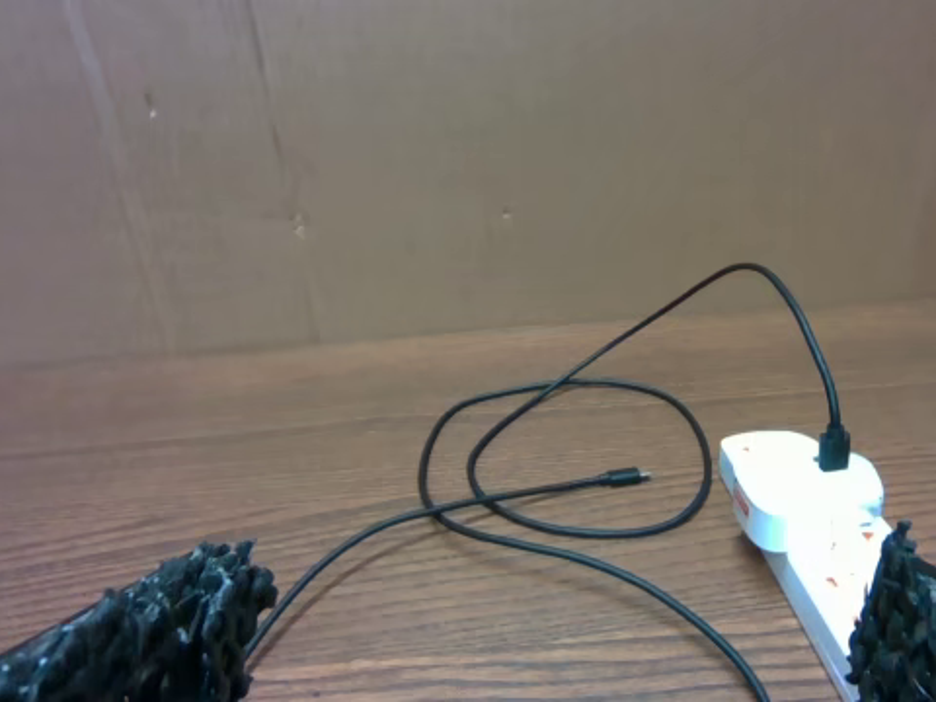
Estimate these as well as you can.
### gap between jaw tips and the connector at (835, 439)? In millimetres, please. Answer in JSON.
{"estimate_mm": 251}

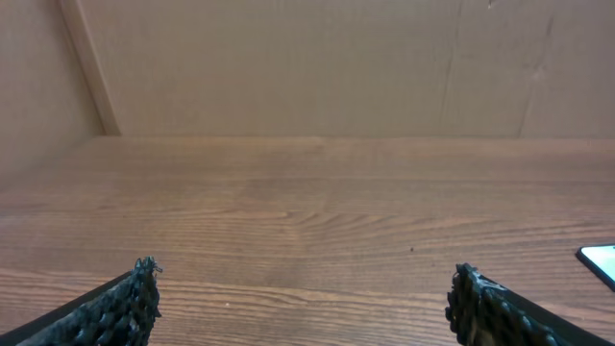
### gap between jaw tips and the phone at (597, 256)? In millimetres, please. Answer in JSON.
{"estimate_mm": 367}

